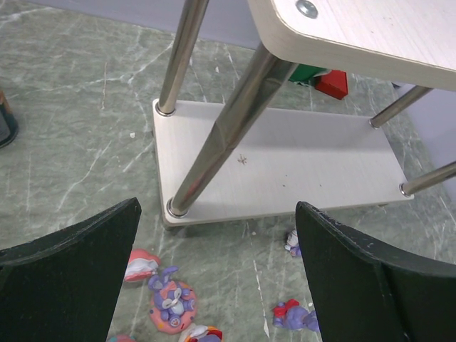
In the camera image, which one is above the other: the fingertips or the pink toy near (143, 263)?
the fingertips
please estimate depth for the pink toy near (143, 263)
32.7 centimetres
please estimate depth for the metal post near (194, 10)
28.2 centimetres
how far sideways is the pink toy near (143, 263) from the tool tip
9.3 centimetres left
